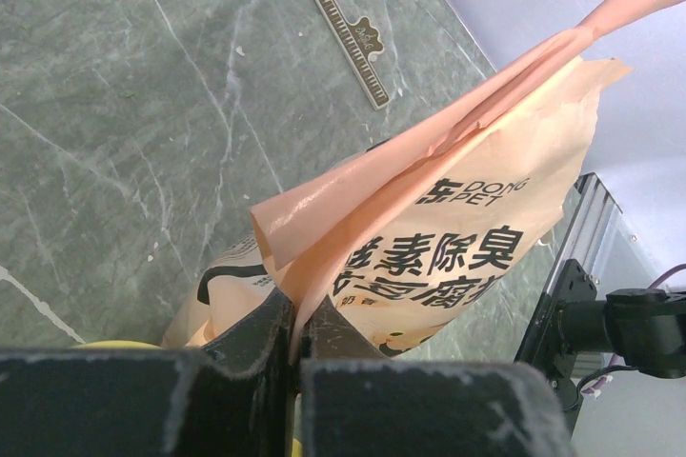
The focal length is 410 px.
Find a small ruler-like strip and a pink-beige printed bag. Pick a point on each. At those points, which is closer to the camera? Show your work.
Small ruler-like strip: at (354, 48), depth ≈ 44.7 cm
Pink-beige printed bag: at (452, 228), depth ≈ 15.4 cm
Depths: 15.4 < 44.7
Closer: pink-beige printed bag
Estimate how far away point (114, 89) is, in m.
0.32
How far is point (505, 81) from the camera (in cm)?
10.9
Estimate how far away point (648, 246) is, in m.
0.71
